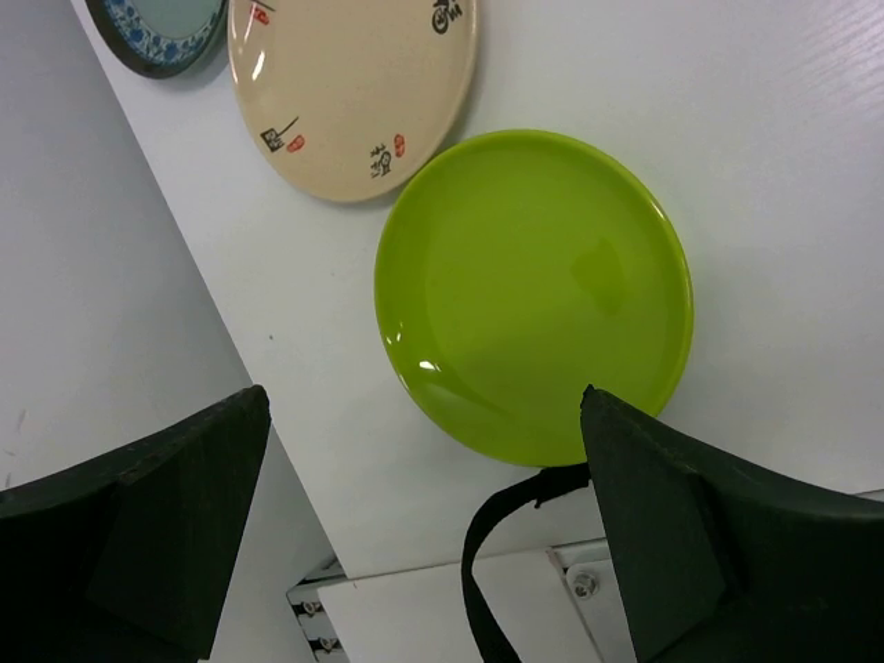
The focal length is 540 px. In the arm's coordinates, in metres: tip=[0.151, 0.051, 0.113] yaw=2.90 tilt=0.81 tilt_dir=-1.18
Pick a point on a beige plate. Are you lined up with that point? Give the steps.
Beige plate: pixel (351, 86)
Going straight down, the gripper lands at: (563, 320)
Error right in the picture: about -0.112 m
Error up in the picture: about 0.108 m
Picture right, in the arm's axes = (cos(yaw), sin(yaw)) = (cos(2.90), sin(2.90)) = (-0.971, 0.239)
Picture up, in the arm's axes = (-sin(yaw), cos(yaw)) = (-0.239, -0.971)
Move = error right * picture right + error up * picture up = -0.112 * (-0.971, 0.239) + 0.108 * (-0.239, -0.971) = (0.083, -0.132) m
Target = tip + move = (0.151, 0.051) + (0.083, -0.132) = (0.234, -0.081) m
Length of the move = sqrt(0.083^2 + (-0.132)^2) = 0.156 m
Lined up (within 0.02 m)? 0.156 >= 0.02, so no
